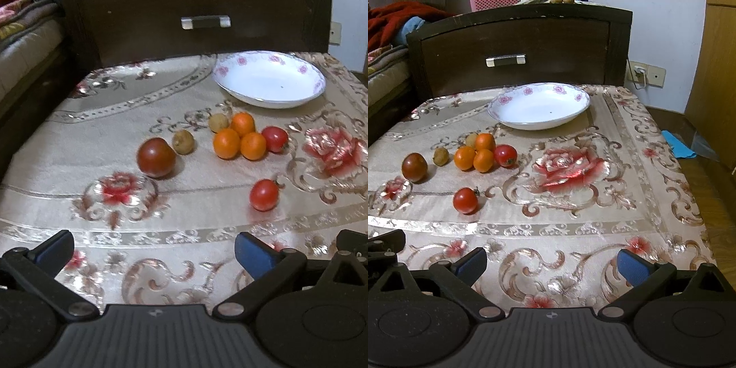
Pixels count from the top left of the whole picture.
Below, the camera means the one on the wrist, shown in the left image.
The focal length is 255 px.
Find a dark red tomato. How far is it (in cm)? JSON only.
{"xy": [157, 158], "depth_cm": 25.5}
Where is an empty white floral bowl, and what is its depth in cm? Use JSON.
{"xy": [269, 78], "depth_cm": 37.1}
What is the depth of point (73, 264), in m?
0.214
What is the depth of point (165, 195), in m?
0.257
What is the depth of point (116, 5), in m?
0.401
